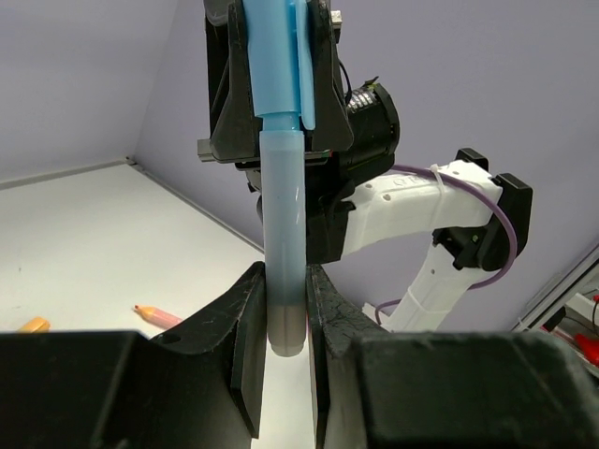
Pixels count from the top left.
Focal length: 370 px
How far is point (247, 82) from where the picture was taken in inches?

~4.8 in

What's the depth to point (401, 45) in inches?

~27.9 in

In three-dimensional space, how far apart are point (252, 23) and point (80, 72) in inches?

~30.4 in

In this picture, how far from the camera is point (291, 109) in inches?

~4.4 in

Can you tell me whether point (252, 23) or point (368, 321) is closer to the camera?

Point (368, 321)

Where along the depth axis is point (572, 31), counting from the camera in inches?

~24.5 in

Distance from camera to point (80, 72): does it exceed 12 in?

Yes

Calculate the distance from point (368, 321) to point (572, 31). [inches]

~30.9 in

